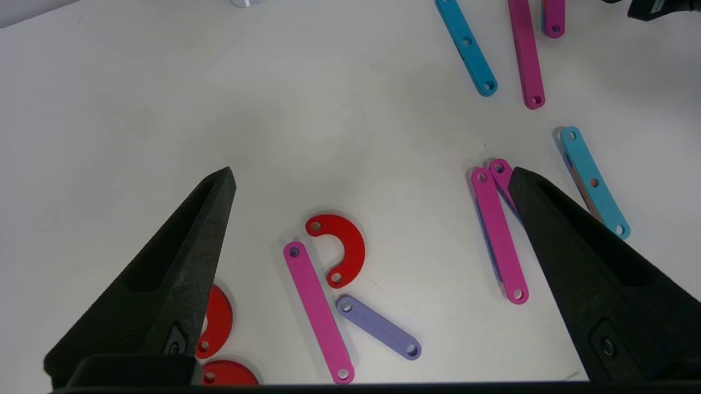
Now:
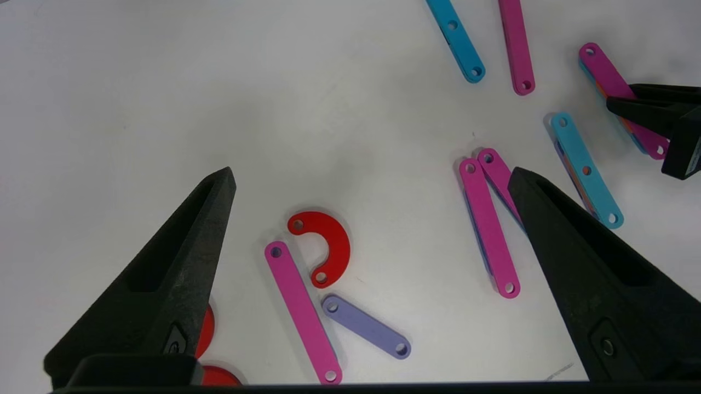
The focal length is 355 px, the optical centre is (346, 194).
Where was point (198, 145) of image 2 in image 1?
[223, 148]
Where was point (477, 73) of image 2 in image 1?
[490, 87]
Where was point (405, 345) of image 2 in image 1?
[416, 346]
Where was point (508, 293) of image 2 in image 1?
[517, 299]
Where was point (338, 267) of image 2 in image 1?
[353, 268]
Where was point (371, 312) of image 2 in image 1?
[383, 313]
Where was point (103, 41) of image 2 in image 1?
[138, 49]
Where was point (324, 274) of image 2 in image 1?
[339, 275]
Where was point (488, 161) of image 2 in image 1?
[499, 171]
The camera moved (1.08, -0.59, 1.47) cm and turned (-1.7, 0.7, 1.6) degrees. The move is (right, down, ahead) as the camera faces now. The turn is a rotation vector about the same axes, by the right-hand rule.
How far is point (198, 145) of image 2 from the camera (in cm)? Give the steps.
Match in image 1: (223, 148)
Lens distortion: small
Without the rotation = (223, 148) rotated by (1.7, -0.7, -1.6) degrees = (216, 141)
Shift in x = 216 − 198 = 18 px
Pixels from centre = 216 − 346 = -130 px
Depth = (focal length × move right − pixels from centre × move ahead) / shift = (355 × 1.08 − (-130) × 1.47) / 18 = (383.4 − (-191.1)) / 18 = 574.5 / 18 = 31.9 cm
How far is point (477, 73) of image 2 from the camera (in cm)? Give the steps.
Match in image 1: (490, 87)
Lens distortion: small
Without the rotation = (490, 87) rotated by (1.7, -0.7, -1.6) degrees = (483, 72)
Shift in x = 483 − 477 = 6 px, too small to triangulate
Estimated depth ≈ 33.8 cm
